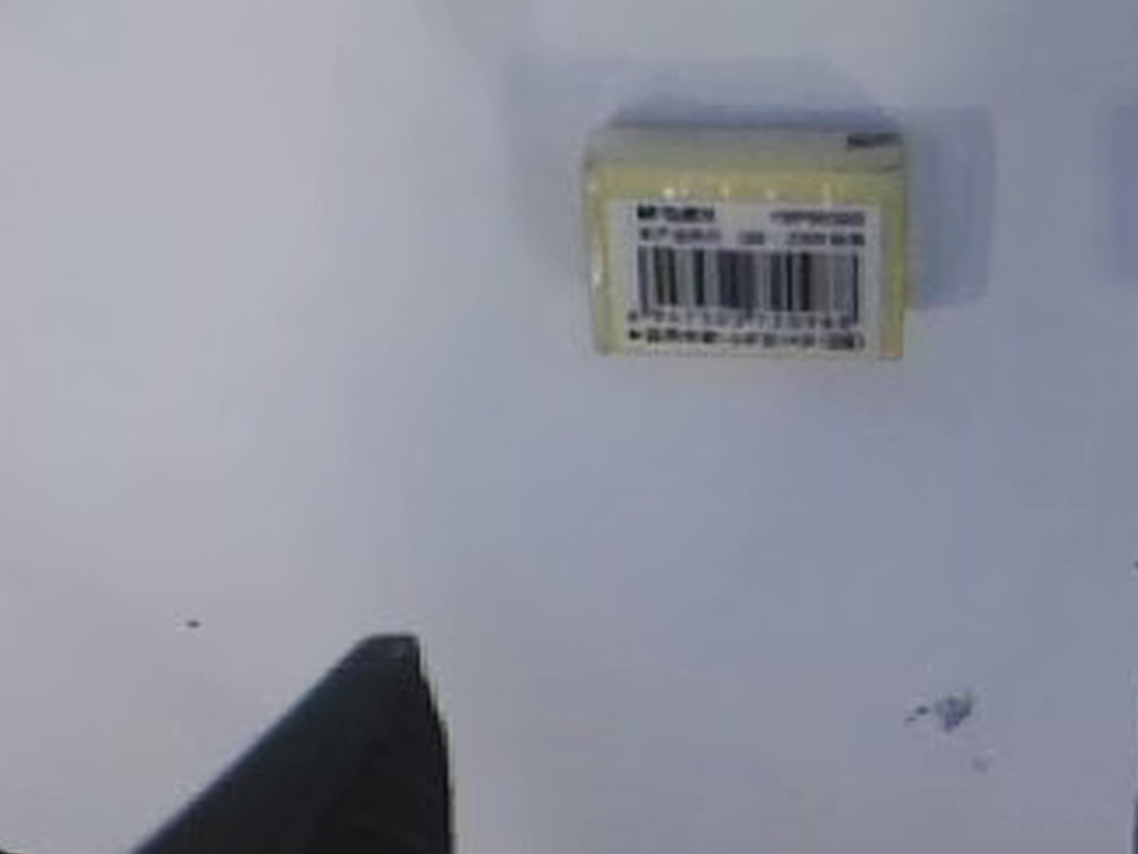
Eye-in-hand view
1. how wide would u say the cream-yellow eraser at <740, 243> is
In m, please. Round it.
About 0.03 metres.
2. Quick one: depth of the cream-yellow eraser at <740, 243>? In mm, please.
It's roughly 171 millimetres from the lens.
